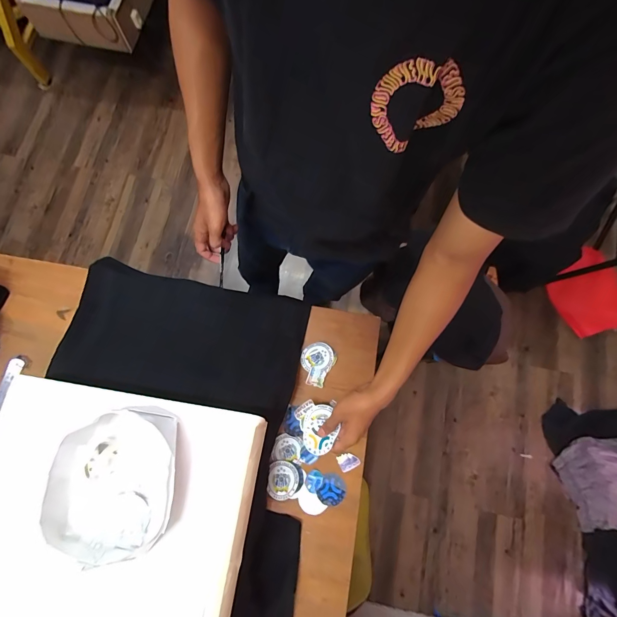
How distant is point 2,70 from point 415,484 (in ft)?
10.470

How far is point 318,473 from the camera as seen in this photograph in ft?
2.025

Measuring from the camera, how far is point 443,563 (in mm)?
1302

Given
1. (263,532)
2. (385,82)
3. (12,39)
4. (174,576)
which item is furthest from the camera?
(12,39)

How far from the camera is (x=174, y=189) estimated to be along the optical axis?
1652mm

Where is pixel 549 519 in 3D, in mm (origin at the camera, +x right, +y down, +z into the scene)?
(1028, 901, 1356)

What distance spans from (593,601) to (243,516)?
171.9 cm

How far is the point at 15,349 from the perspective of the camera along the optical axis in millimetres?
669

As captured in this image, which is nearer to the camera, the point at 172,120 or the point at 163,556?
the point at 163,556

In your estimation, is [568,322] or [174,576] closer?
[174,576]

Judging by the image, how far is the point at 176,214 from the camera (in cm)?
161.6

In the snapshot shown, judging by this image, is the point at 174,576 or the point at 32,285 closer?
the point at 174,576

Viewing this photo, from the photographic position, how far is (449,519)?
1.327 m

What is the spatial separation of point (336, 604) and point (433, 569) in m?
1.029

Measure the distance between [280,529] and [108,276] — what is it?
621mm

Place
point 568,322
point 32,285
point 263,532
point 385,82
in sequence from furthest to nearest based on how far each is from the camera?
point 568,322 → point 32,285 → point 263,532 → point 385,82

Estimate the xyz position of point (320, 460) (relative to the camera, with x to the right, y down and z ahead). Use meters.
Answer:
(0.023, 0.297, 0.622)

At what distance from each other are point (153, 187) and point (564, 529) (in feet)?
8.088

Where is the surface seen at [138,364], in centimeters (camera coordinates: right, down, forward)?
(-33.2, 11.0, 62.3)

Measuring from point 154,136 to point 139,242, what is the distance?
0.668m

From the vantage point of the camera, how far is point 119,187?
1645mm

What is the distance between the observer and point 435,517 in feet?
4.341

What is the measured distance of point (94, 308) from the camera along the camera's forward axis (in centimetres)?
65.5
